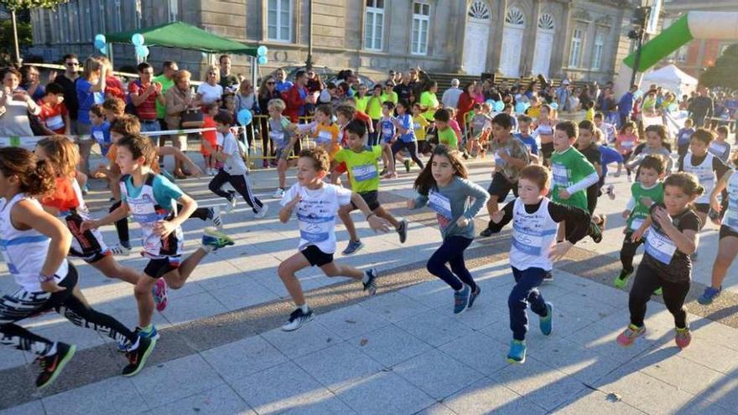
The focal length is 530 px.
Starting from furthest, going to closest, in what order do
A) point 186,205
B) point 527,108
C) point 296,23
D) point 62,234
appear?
point 296,23 → point 527,108 → point 186,205 → point 62,234

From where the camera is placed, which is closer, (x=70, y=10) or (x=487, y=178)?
(x=487, y=178)

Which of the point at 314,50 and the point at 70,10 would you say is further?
the point at 70,10

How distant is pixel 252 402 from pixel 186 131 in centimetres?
722

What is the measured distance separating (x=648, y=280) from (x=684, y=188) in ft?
2.53

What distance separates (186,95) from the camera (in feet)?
32.8

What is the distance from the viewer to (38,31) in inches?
1326

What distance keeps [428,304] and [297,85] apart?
8427 millimetres

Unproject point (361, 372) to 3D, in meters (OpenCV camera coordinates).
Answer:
(-0.06, 1.21, 3.84)

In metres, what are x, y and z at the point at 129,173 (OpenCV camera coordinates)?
(-1.80, -0.26, 3.96)

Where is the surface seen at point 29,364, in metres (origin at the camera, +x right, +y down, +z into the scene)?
(-2.43, 1.13, 3.78)

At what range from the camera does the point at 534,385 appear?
12.4 feet

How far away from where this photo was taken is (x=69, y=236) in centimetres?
309

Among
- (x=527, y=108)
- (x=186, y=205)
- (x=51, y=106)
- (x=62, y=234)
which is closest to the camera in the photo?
(x=62, y=234)

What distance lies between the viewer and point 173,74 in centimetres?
1034

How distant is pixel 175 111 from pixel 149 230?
654 centimetres

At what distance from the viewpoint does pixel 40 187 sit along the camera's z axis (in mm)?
3182

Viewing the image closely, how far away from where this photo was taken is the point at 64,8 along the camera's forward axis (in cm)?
3050

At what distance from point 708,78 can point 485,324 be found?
1989 inches

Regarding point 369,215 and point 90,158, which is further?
point 90,158

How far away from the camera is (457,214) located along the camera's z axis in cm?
464

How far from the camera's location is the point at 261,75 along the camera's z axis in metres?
20.5

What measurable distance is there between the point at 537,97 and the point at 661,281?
49.3 ft
